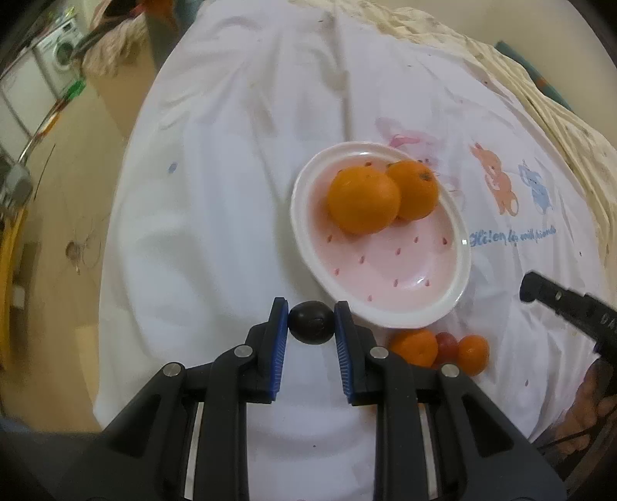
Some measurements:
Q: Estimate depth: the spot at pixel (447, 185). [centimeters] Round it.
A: 26 centimeters
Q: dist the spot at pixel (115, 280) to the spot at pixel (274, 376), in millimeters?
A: 184 millimeters
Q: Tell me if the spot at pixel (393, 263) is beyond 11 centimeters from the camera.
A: yes
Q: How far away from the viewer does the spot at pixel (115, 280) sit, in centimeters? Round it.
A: 16 centimeters
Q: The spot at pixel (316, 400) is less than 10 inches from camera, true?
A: yes
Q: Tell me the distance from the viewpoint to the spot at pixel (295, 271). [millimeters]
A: 189 millimeters
